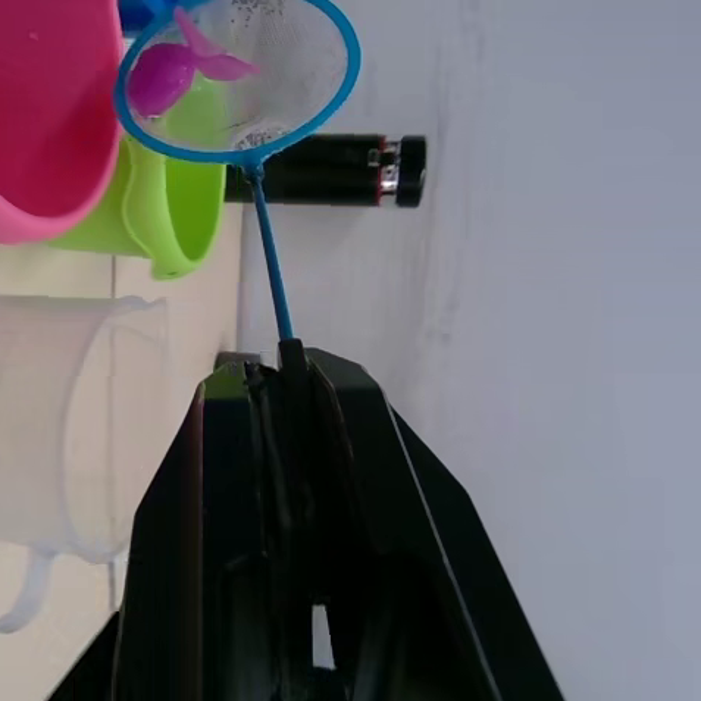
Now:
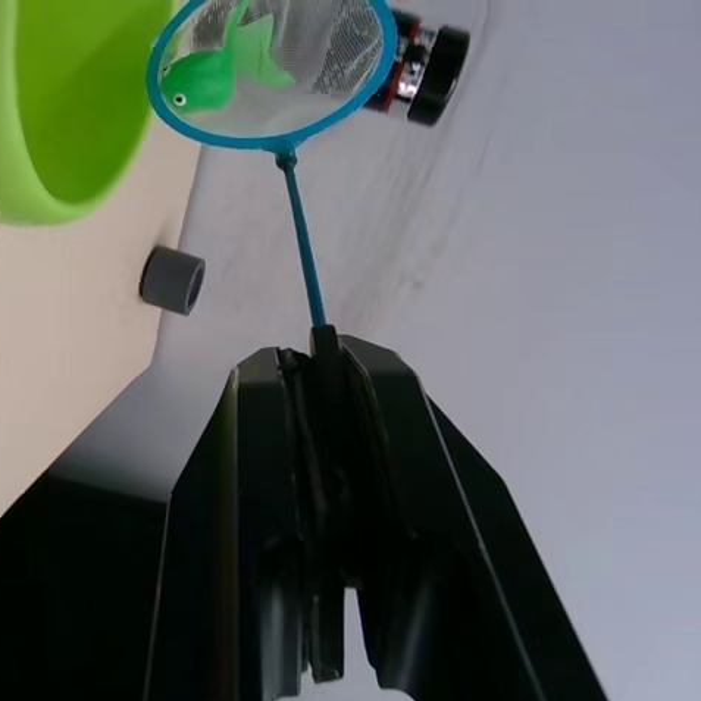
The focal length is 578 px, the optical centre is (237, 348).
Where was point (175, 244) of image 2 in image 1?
[234, 348]
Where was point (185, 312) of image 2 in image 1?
hidden
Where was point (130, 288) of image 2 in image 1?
hidden
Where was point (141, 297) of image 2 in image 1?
hidden
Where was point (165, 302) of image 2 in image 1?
hidden
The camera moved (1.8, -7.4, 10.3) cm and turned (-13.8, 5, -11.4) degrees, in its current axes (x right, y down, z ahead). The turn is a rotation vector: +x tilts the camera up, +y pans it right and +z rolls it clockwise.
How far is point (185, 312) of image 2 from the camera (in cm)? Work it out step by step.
Same point in image 1: hidden, so can't triangulate
Estimated depth ≈ 58.8 cm
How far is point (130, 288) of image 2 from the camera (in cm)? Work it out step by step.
Same point in image 1: hidden, so can't triangulate
Estimated depth ≈ 55.9 cm
